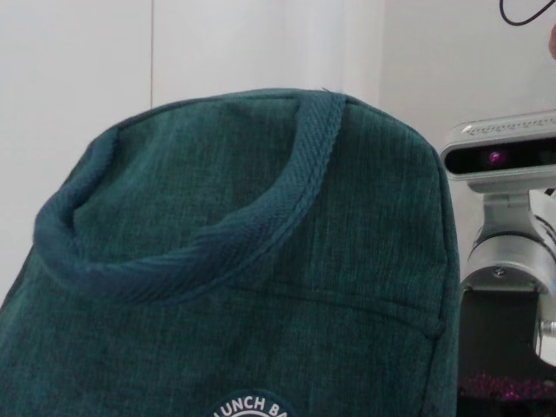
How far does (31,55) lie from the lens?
17.95 inches

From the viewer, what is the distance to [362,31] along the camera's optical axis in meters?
1.334

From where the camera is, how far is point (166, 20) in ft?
2.029

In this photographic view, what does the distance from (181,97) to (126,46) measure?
0.357 feet

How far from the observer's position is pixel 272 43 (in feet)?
2.867

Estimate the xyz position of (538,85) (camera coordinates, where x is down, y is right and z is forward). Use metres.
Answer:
(-0.333, 0.706, 1.419)

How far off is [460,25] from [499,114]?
0.873 ft

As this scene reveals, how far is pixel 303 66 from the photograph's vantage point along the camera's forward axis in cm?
100.2

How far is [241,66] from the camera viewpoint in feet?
2.576

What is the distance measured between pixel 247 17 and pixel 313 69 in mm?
280

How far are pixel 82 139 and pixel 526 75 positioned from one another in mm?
1287

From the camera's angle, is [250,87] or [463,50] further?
[463,50]

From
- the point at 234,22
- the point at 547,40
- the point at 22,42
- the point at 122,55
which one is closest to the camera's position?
the point at 22,42

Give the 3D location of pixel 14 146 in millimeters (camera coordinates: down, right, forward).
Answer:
(-54, -216, 447)

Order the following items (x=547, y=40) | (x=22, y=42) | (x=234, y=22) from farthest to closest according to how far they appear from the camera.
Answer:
(x=547, y=40) → (x=234, y=22) → (x=22, y=42)

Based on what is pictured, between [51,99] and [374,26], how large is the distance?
1.137m

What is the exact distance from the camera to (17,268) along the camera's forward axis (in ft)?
1.508

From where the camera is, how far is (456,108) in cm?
148.6

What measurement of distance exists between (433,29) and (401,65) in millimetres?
125

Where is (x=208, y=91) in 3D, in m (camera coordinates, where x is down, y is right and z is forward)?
(-0.160, -0.086, 0.710)

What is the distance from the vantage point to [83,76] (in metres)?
0.510

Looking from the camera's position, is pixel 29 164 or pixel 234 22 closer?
pixel 29 164
